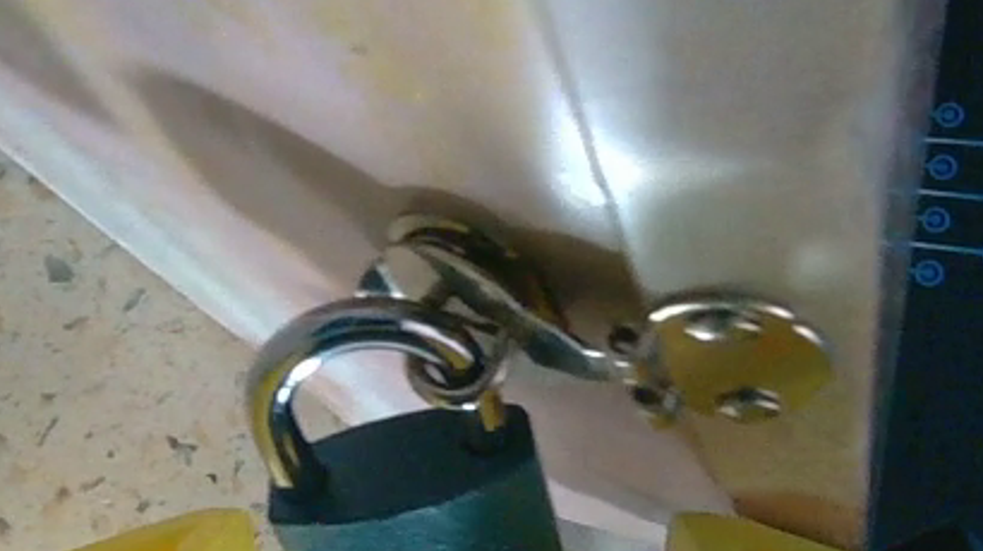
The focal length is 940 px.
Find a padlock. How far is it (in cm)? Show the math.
Pixel: (415, 528)
Edges: (269, 516), (533, 445)
Span in pixels = sqrt((533 - 269)^2 + (516 - 445)^2) = 273 px
True span: about 2.6 cm
Depth = focal length * true span / span in pixels = 940 * 2.6 / 273 = 9.0 cm
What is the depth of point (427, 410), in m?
0.10
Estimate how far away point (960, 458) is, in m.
0.61
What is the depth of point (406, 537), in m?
0.09
